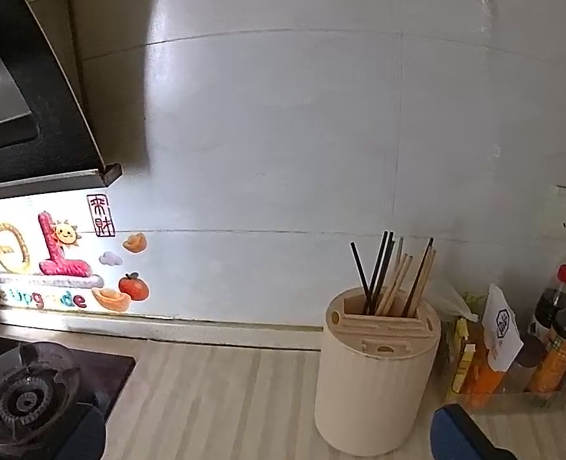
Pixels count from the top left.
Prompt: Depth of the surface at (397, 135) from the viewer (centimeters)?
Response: Approximately 47.5cm

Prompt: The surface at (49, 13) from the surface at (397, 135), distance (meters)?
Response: Approximately 0.458m

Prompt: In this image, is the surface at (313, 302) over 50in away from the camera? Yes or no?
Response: No

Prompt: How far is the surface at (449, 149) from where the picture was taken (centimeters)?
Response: Approximately 47.7cm

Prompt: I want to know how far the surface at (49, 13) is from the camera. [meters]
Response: Approximately 0.362m

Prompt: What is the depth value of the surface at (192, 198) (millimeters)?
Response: Approximately 533mm

